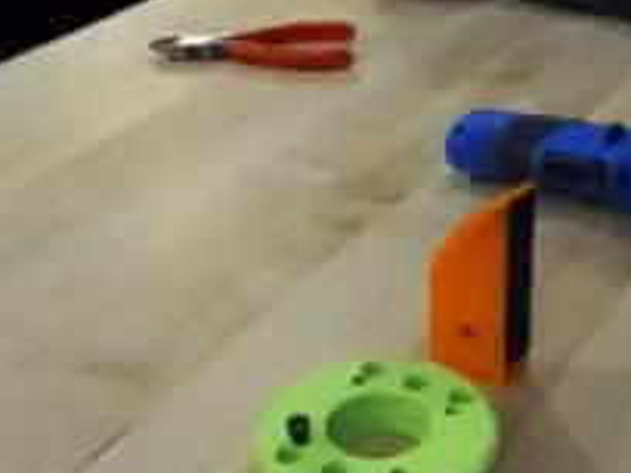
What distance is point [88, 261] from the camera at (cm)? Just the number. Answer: 56.7
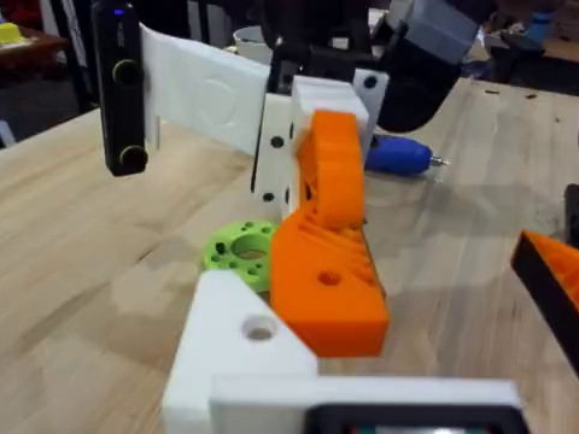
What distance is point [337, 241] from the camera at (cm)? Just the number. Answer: 17.3
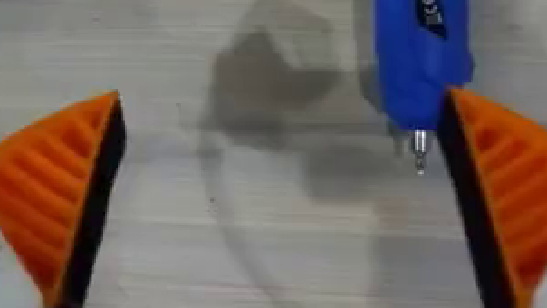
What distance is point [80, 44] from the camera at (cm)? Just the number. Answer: 36.8
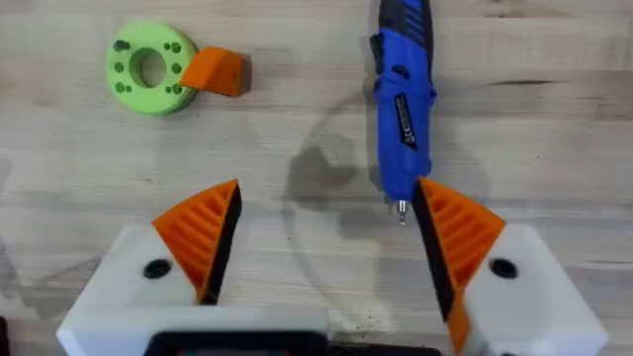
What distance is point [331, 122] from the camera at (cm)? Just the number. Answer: 35.9
